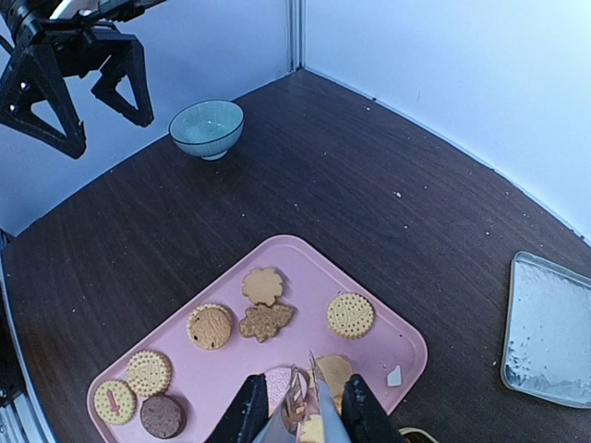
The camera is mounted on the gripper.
the ruffled tan cookie at pixel (263,285) left/right of gripper	Left.
the bowl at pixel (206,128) left/right of gripper	Left.
end effector to the tan swirl cookie at pixel (210,320) axial	159 mm.
